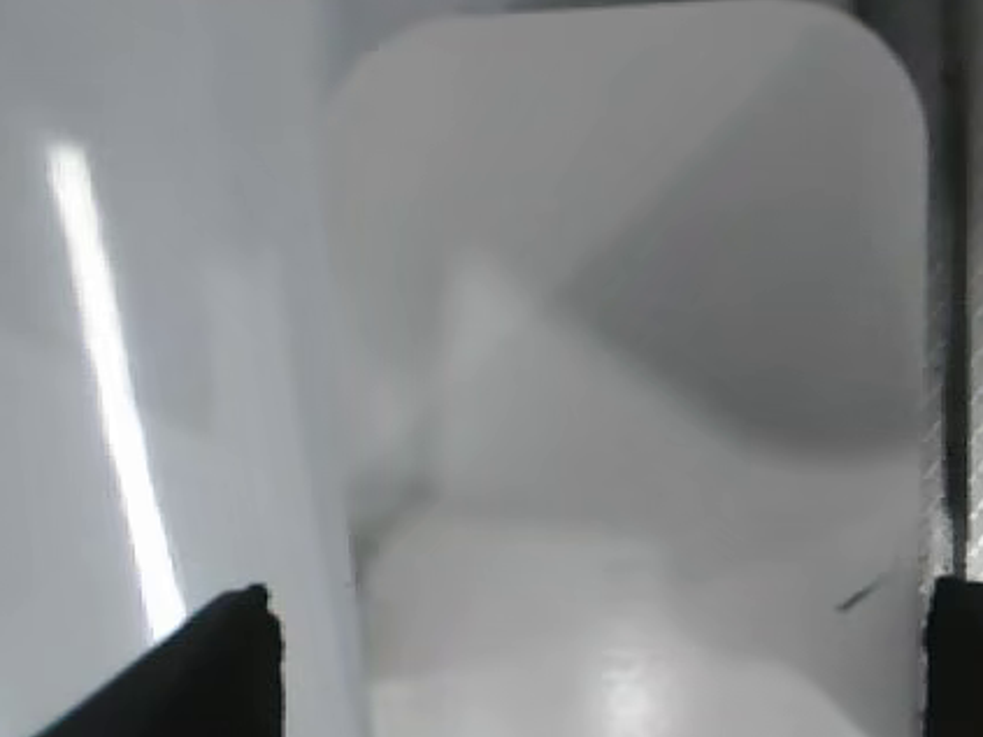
In this image, the frame rail seen at [965, 249] sits on the gripper's right.
The remaining forward travel before the fingers are even with the frame rail seen at [965, 249] is 4 centimetres.
Aligning the claw with the eraser seen at [626, 484] in the gripper frame takes 0 centimetres to the right and 2 centimetres up.
